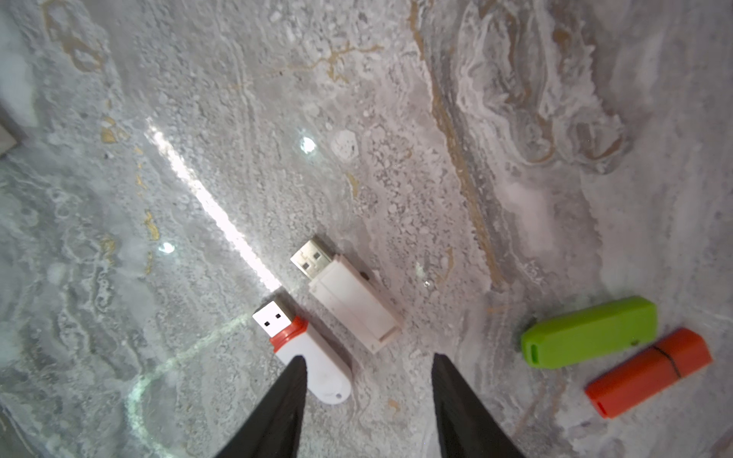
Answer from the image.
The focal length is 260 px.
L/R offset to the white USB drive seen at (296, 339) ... 30 mm left.
